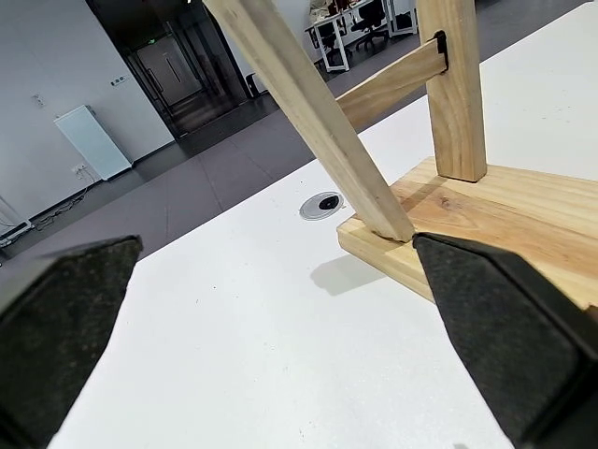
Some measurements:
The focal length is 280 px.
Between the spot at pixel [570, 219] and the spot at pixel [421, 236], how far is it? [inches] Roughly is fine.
Looks like 7 inches.
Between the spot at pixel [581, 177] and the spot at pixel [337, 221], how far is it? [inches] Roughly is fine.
Looks like 9 inches.
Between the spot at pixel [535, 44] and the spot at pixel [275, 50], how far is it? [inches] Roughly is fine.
Looks like 30 inches.
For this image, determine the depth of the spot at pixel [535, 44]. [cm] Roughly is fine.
It's roughly 61 centimeters from the lens.
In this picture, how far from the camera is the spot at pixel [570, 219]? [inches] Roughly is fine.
Somewhere near 8 inches.
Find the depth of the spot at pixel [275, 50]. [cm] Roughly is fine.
Its depth is about 17 centimeters.
